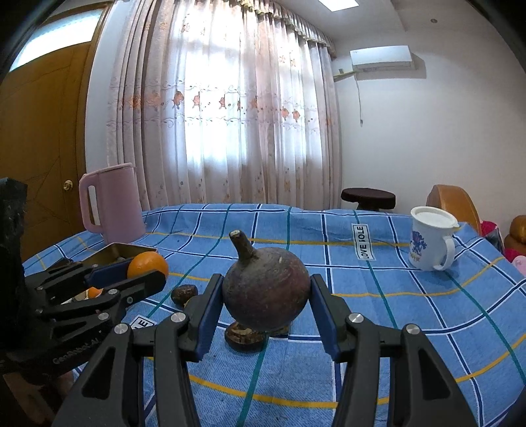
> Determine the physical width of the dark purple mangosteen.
Approximately 4.6 cm.
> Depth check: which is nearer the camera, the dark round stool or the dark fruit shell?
The dark fruit shell.
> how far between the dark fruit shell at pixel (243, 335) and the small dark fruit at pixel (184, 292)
Approximately 10.6 cm.
